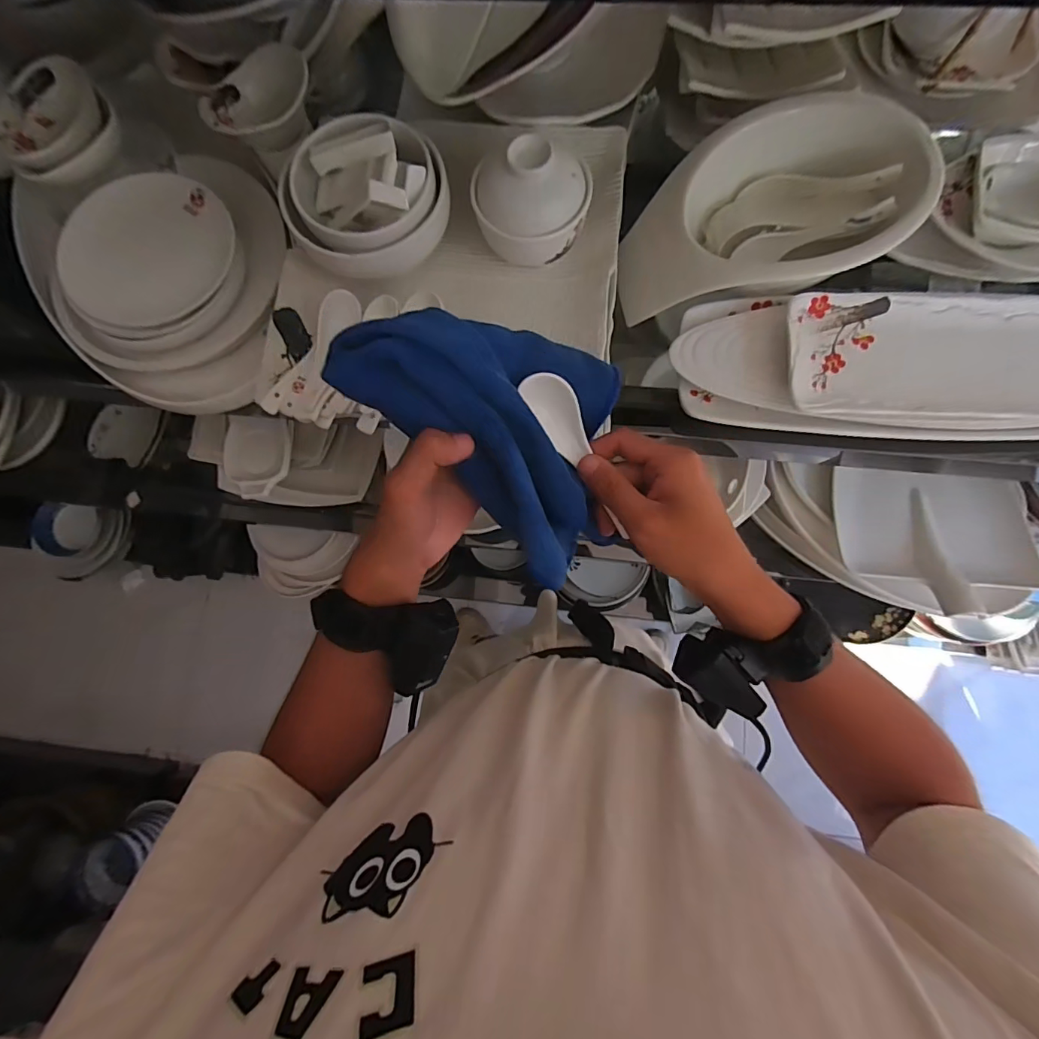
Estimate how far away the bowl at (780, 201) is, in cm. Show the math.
Edges: (617, 267), (938, 145)
Real size ~ 33.2 cm
Apparent size = sqrt((938 - 617)**2 + (267 - 145)**2) = 343 px
Focal length ~ 480 px
Distance = focal length * real size / apparent size = 480 * 33.2 / 343 = 46.5 cm
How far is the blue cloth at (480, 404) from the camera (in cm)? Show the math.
Edges: (372, 320), (602, 540)
Real size ~ 19.7 cm
Apparent size = sqrt((602 - 372)**2 + (540 - 320)**2) = 318 px
Distance = focal length * real size / apparent size = 480 * 19.7 / 318 = 29.7 cm
